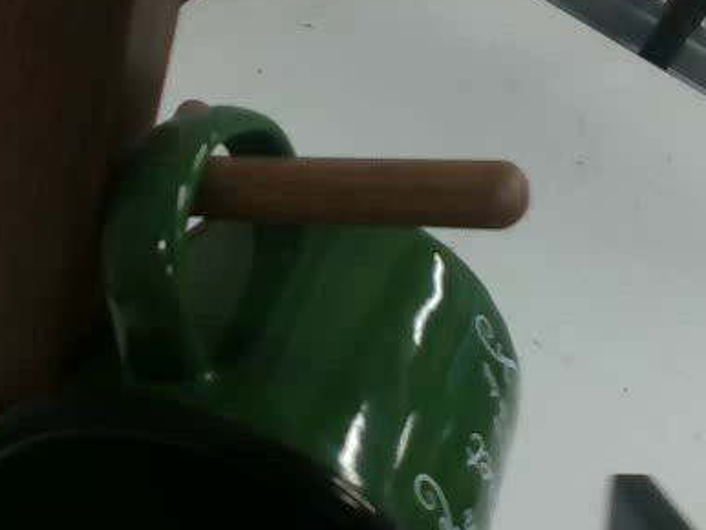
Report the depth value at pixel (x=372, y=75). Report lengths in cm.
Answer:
68.5 cm
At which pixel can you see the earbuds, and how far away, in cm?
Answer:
not in this picture
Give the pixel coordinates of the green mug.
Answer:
(x=352, y=346)
